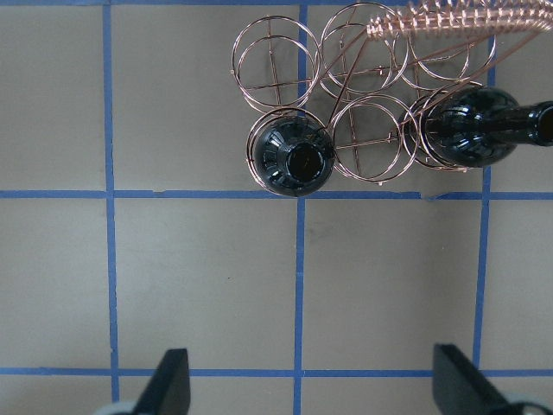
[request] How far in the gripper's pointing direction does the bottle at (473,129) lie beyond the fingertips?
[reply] Roughly 18.2 centimetres
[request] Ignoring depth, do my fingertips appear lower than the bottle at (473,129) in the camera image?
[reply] Yes
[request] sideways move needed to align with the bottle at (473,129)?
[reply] Right: 14.9 centimetres
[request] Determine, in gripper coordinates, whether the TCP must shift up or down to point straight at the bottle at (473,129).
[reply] Up
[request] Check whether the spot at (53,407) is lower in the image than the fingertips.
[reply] Yes
